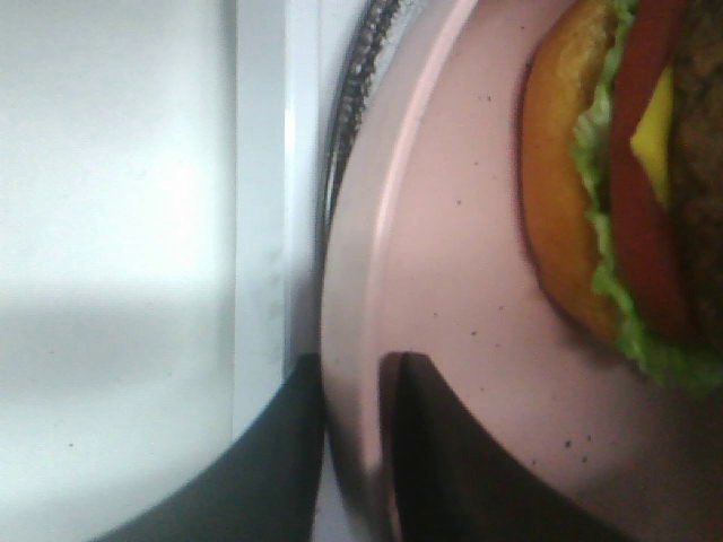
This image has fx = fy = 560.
Is it the spot at pixel (393, 171) or the spot at pixel (210, 272) that's closer to the camera?
A: the spot at pixel (210, 272)
B: the spot at pixel (393, 171)
B
In this picture, how far from the camera is the spot at pixel (198, 188)?
A: 0.15m
B: 0.33m
C: 0.07m
D: 0.73m
A
Distance of the spot at pixel (393, 171) relative to the spot at pixel (198, 188)?
A: 0.08m
B: 0.14m
C: 0.04m
A
Judge whether the spot at pixel (354, 22) lies more than 0.057m away from the camera.
A: No
B: Yes
B
camera to the spot at pixel (592, 229) distance pls
A: 0.26m
B: 0.13m
C: 0.52m
D: 1.02m
B
How far from the camera would you say the spot at pixel (67, 331) is?
A: 0.14m
B: 0.29m
A
